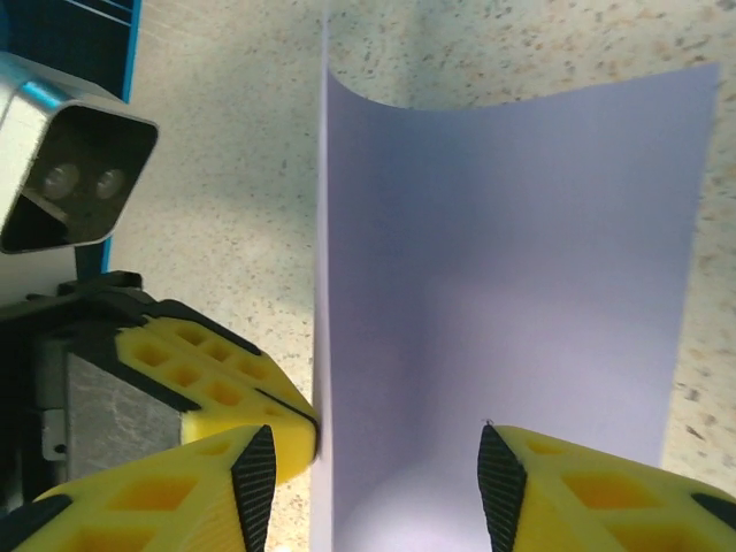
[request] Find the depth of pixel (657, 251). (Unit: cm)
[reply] 13.3 cm
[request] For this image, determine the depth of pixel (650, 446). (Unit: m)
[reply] 0.131 m
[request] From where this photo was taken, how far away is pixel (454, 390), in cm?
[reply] 18.2 cm
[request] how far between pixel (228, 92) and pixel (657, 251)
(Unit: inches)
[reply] 12.9 in
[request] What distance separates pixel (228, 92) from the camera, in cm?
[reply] 35.4 cm
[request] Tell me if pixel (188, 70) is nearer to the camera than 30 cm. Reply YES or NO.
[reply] NO
